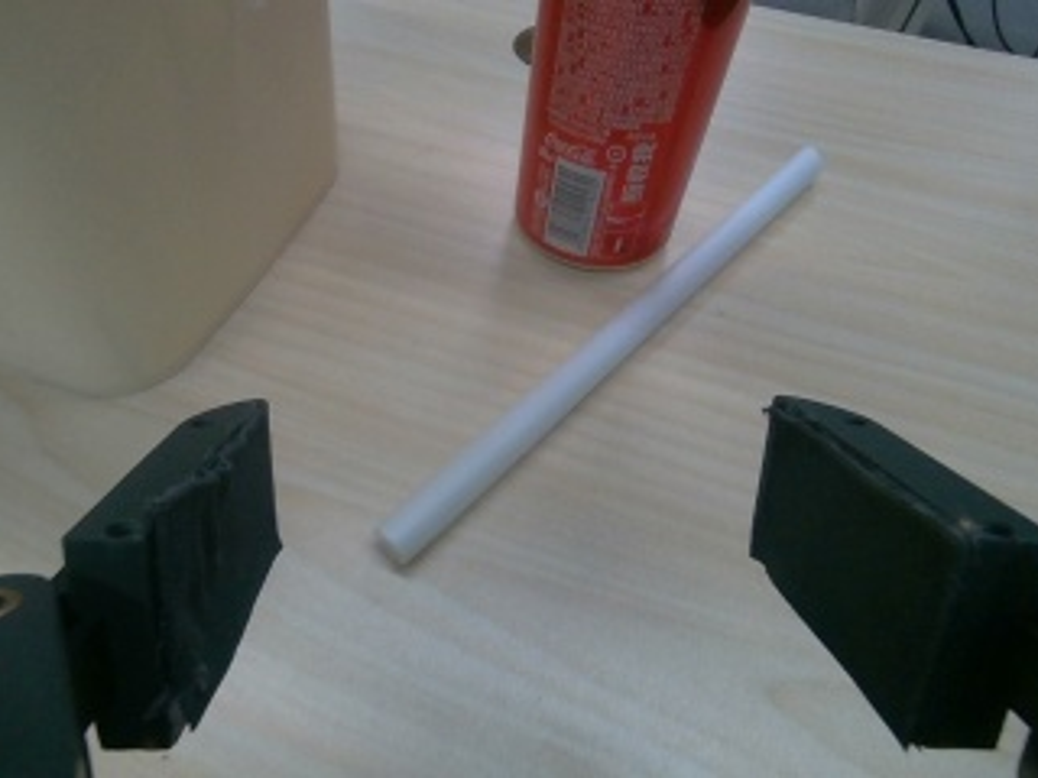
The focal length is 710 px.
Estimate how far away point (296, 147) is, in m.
0.231
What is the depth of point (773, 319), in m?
0.235
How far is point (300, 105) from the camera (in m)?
0.224
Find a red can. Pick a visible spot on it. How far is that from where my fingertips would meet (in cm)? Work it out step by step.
Where the fingertips would meet: pixel (505, 430), depth ≈ 11.2 cm
Red can: pixel (624, 121), depth ≈ 19.4 cm
Forward = object depth - fingertip depth = 19.4 - 11.2 = 8.2 cm
Right of the fingertips ≈ 3.9 cm
Down from the fingertips ≈ -8.0 cm
Straight-line distance = √(forward² + right² + down²) = √(8.2² + 3.9² + (-8.0)²) = 12.1 cm
